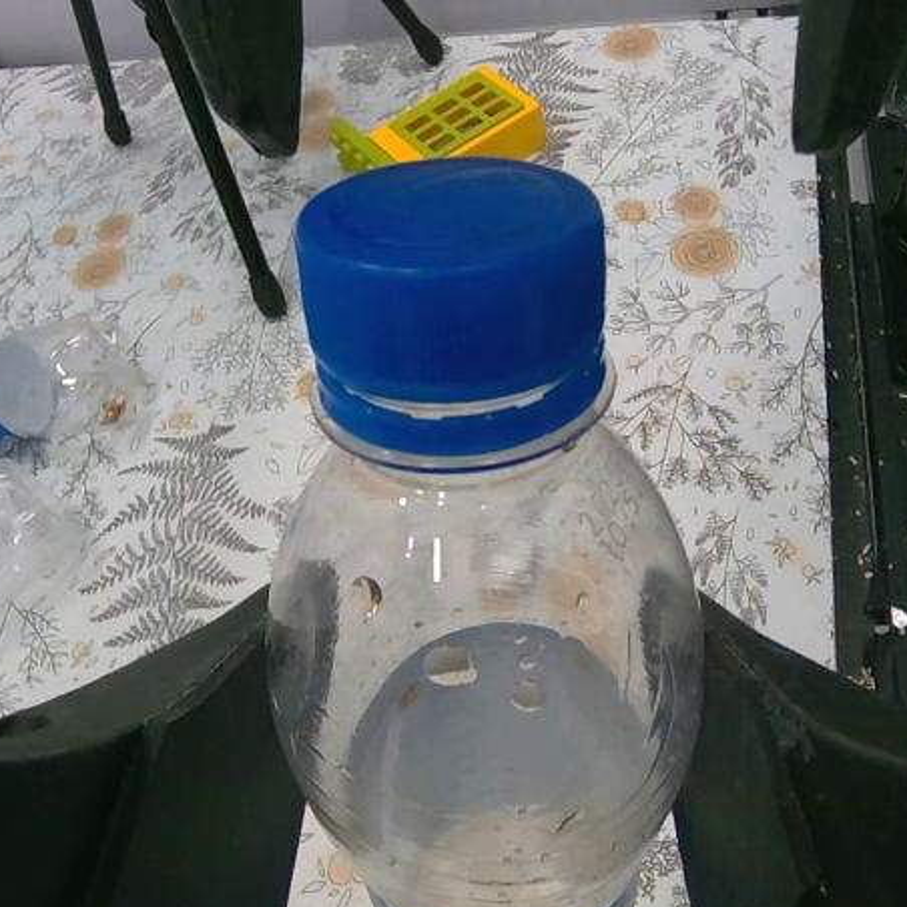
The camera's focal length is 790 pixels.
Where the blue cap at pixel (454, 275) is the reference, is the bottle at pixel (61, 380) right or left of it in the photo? left
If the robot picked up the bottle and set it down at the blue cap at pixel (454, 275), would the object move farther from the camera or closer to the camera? closer
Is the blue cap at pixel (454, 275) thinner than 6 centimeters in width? Yep.
